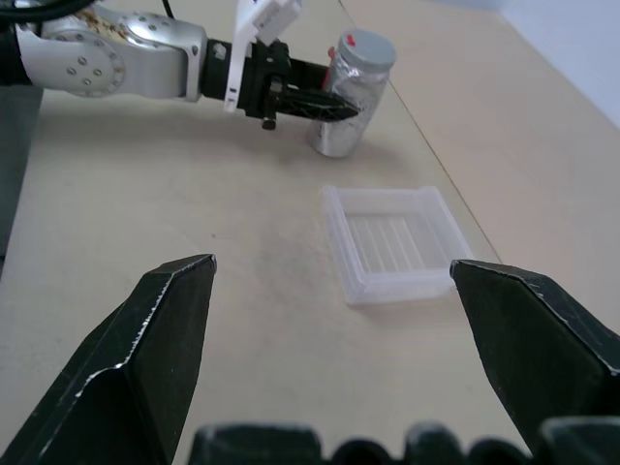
Pixel <26, 206> and pixel <175, 164>: which of them is farther from the lens? Reply in plain English. Answer: Pixel <175, 164>, I'd say.
Tell me the distance between the camera and pixel <246, 272>. Use m. Round it. Reply in plain English. Answer: About 0.29 metres from the camera.
What's the distance from my viewpoint to pixel <246, 154> (m)? Round it. Reply in plain English. Answer: Somewhere near 0.36 metres.
Where along the depth axis is pixel <186, 189>, counting from the camera (m)? Round it. Reply in plain English. Answer: The depth is 0.32 metres.
please estimate depth for pixel <395, 248>
Use m. Round it. Reply in plain English. Answer: Its depth is about 0.33 metres.
Kindly provide the distance between pixel <26, 206> and pixel <246, 154>. Use m. Round it. Reply in plain English. Answer: 0.18 metres or so.
Estimate the distance from the camera to pixel <423, 294>. Use m. Round it. Reply in plain English. Answer: About 0.31 metres from the camera.
